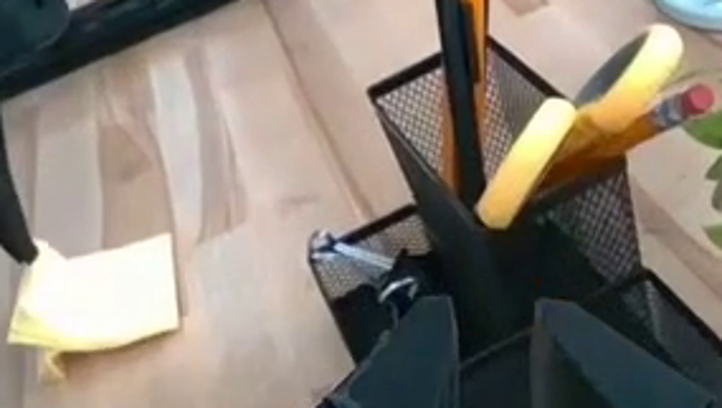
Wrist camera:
- Would the point at (713,219) be farther from the viewpoint than the point at (614,79)? Return a boolean.
- true
- Would the point at (718,204) be farther from the viewpoint than the point at (211,386)? Return a boolean.
- false
- Would the point at (414,46) be farther from the viewpoint than the point at (518,269)? Return a boolean.
- true
- The point at (563,277) is less than 0.4 m from camera, true? Return a boolean.
- true
